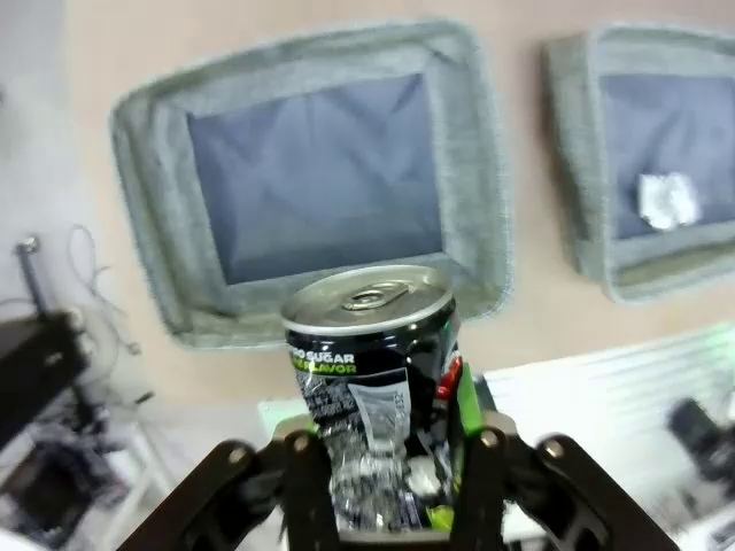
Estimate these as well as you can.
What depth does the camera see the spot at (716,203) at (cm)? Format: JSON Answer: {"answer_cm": 32.8}
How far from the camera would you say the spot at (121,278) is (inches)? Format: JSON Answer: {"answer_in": 15.4}
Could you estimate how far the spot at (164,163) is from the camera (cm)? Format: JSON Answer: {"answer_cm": 33.3}
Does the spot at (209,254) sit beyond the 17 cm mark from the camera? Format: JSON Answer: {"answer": true}
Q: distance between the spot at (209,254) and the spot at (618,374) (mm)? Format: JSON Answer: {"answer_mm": 613}
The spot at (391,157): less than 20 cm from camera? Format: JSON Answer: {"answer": false}
